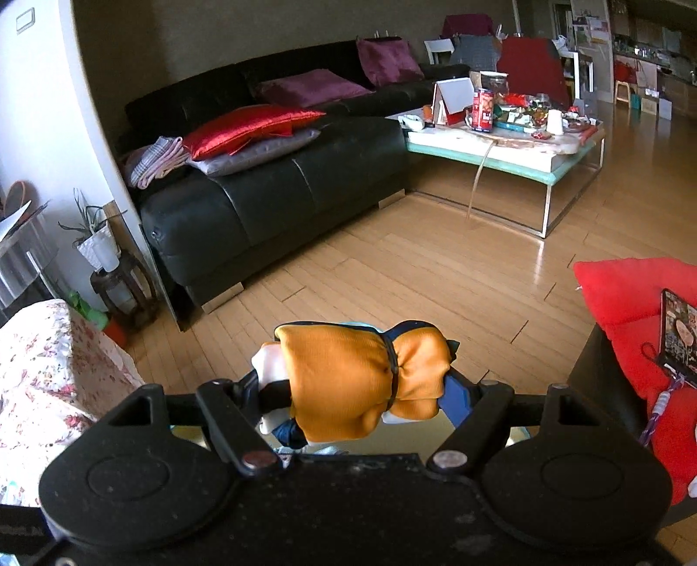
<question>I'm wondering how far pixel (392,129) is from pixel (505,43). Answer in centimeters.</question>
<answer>217.7</answer>
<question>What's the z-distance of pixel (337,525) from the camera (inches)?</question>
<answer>1.6</answer>
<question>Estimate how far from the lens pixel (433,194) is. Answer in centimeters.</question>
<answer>129.5</answer>
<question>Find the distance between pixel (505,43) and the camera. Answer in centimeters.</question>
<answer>206.4</answer>
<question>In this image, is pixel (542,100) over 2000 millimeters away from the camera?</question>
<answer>no</answer>
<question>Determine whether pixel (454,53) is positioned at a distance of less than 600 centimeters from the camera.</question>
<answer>yes</answer>
